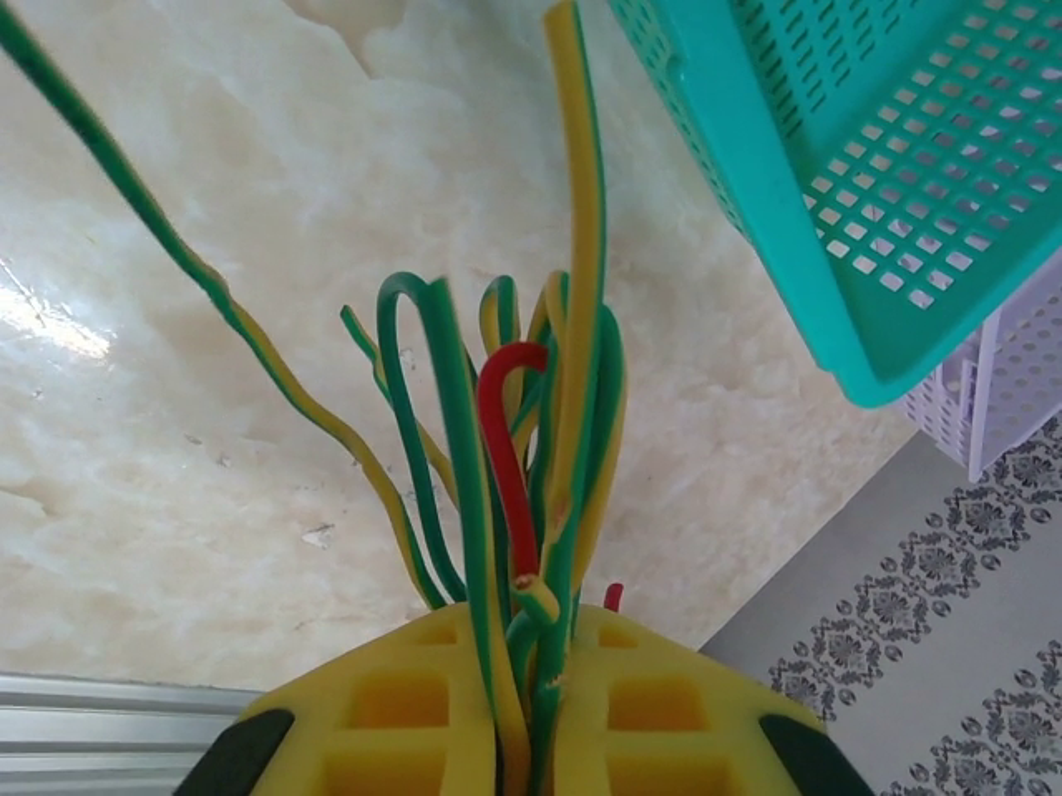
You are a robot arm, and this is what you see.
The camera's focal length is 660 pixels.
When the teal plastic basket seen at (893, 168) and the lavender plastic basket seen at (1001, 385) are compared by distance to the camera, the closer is the teal plastic basket.
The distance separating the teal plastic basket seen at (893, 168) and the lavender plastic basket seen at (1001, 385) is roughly 306 millimeters.
